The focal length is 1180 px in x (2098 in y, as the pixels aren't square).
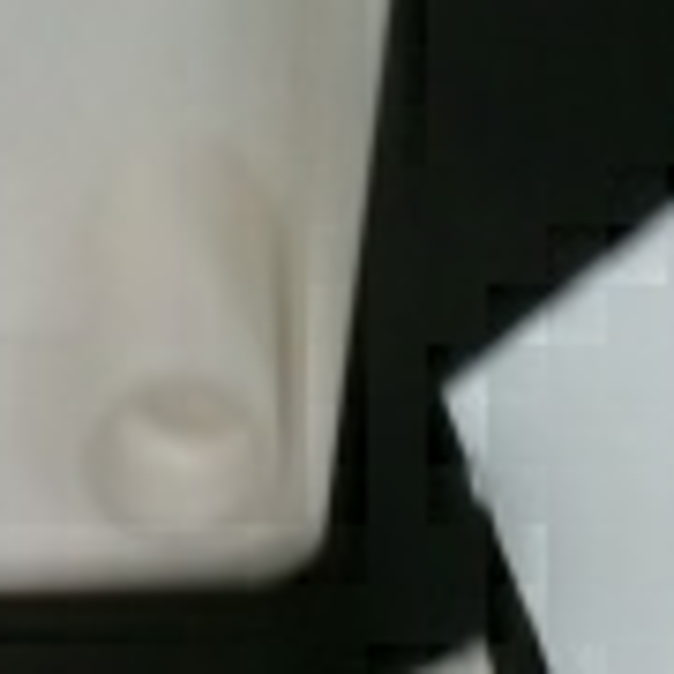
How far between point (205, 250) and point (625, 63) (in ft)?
0.37

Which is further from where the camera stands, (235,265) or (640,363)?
(640,363)

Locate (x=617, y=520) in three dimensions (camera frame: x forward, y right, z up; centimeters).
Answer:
(22.6, 5.3, -2.0)

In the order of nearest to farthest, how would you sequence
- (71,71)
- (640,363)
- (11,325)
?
1. (71,71)
2. (11,325)
3. (640,363)

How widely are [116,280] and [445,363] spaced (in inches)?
2.77

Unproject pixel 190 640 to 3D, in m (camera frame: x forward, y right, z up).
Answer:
(0.209, -0.026, -0.030)

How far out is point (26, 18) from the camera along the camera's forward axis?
18.2 centimetres

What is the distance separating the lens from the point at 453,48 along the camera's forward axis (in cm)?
25.6

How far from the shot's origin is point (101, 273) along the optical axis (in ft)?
0.64

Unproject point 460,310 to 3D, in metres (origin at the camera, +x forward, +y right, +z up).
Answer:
(0.236, 0.025, 0.003)

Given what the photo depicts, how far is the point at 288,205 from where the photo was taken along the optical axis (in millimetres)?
204

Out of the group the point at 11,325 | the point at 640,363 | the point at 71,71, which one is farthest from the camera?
the point at 640,363

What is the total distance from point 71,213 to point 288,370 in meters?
0.04

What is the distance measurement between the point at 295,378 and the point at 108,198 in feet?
0.12

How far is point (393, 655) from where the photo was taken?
213mm

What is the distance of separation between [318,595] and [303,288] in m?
0.03

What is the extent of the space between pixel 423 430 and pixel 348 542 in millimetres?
20

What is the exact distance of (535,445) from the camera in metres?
0.23

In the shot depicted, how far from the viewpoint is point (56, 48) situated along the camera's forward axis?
18.6 cm

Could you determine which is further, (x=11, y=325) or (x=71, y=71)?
(x=11, y=325)

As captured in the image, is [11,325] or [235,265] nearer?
[235,265]

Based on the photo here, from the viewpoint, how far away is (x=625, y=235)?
24.6cm

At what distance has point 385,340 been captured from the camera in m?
0.23
